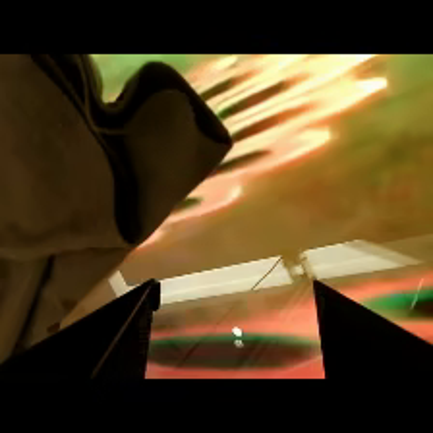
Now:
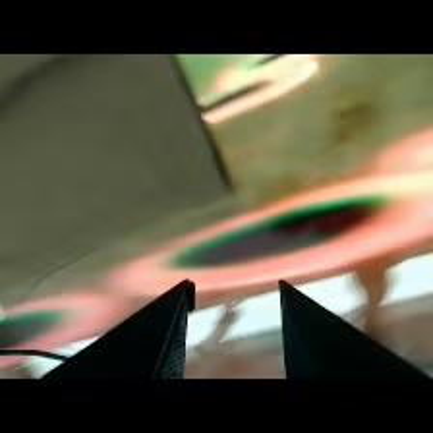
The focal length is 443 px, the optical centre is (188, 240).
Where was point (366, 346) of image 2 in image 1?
on the gripper
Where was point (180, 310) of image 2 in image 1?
on the gripper
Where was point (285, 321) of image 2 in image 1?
on the gripper
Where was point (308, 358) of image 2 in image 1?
on the gripper
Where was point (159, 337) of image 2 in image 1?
on the gripper
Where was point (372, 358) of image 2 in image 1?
on the gripper
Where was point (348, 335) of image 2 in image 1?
on the gripper
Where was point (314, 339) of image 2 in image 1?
on the gripper
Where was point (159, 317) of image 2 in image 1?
on the gripper
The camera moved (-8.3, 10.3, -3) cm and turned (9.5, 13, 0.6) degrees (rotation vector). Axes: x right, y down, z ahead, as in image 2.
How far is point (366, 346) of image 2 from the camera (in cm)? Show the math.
Same point in image 1: it moves with the camera, so can't triangulate
Estimated depth ≈ 11.3 cm
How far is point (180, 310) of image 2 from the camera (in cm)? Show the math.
Same point in image 1: it moves with the camera, so can't triangulate
Estimated depth ≈ 14.8 cm
